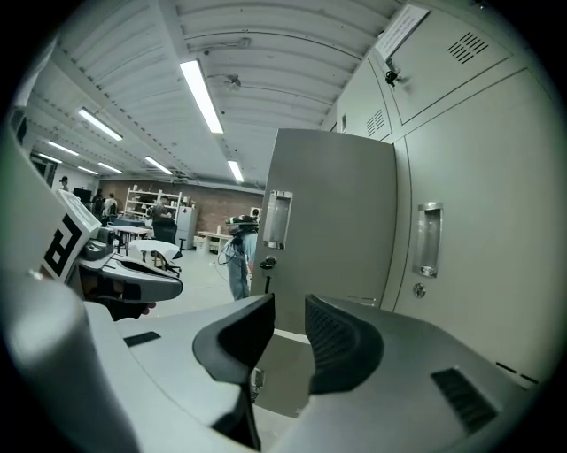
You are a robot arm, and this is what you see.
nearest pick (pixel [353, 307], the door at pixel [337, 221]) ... Pixel [353, 307].
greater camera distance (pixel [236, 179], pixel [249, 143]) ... Pixel [236, 179].
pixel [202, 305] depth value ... 1.6 m.
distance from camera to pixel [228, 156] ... 3.0 m.
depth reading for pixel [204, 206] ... 4.6 m.
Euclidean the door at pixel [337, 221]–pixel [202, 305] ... 2.2 m.
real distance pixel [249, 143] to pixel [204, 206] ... 3.2 m.
